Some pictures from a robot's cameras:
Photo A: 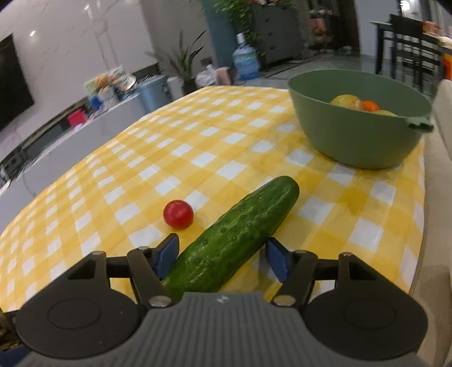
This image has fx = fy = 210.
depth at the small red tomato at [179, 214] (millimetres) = 197
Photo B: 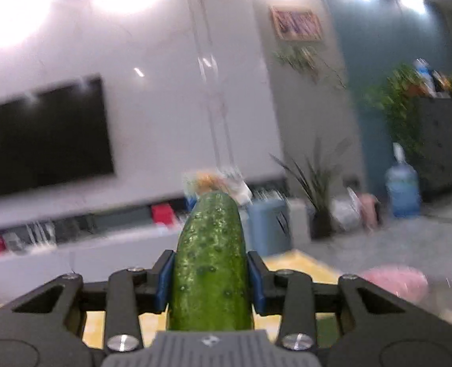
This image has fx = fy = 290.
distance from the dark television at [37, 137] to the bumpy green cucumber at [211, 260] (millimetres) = 2072
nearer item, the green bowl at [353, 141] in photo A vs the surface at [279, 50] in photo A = green bowl at [353, 141] in photo A
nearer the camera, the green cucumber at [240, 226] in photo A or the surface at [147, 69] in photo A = green cucumber at [240, 226] in photo A
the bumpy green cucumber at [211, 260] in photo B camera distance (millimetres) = 110
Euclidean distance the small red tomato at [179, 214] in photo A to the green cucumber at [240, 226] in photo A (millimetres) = 78
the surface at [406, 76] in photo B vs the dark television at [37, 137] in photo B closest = dark television at [37, 137] in photo B
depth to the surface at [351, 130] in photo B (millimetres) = 2349
